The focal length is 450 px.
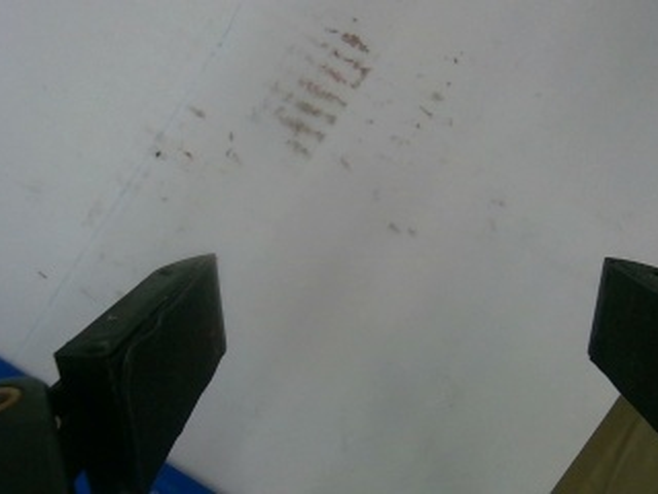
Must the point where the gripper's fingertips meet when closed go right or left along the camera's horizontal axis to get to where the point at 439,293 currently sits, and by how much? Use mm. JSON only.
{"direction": "right", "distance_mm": 44}

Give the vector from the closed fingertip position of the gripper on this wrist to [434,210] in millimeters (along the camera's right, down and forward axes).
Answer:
(41, -28, 134)

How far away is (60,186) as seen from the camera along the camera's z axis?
0.853 feet

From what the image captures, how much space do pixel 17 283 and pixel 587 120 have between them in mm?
333

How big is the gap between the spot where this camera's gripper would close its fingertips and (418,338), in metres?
0.149

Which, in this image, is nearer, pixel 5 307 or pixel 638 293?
pixel 638 293

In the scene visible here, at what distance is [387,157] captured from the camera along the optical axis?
9.73 inches

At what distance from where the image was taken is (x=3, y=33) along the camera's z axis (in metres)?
0.258

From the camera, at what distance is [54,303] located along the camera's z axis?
26.3 cm

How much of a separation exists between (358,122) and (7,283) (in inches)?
8.57

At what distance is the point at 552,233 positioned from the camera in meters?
0.243

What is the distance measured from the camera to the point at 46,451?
54 mm

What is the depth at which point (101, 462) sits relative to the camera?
0.067 metres

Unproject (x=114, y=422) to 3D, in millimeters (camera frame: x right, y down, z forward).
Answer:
(-30, 25, 65)

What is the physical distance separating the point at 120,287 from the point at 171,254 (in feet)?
0.115

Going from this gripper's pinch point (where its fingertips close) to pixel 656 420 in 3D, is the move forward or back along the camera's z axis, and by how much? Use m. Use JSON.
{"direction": "back", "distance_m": 0.039}

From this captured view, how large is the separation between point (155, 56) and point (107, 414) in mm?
237

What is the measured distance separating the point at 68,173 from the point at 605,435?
0.347 metres

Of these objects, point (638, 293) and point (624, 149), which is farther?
point (624, 149)

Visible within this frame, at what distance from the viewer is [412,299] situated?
250mm

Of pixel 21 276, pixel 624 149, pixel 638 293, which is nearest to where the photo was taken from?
pixel 638 293

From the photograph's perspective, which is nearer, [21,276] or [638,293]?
[638,293]

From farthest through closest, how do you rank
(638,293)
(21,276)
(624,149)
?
(21,276)
(624,149)
(638,293)

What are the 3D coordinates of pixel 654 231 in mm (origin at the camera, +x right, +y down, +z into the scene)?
(185, -9, 239)

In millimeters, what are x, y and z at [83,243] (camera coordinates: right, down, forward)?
(-137, -2, 261)

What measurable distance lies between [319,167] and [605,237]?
16.6 centimetres

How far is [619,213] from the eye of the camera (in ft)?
0.787
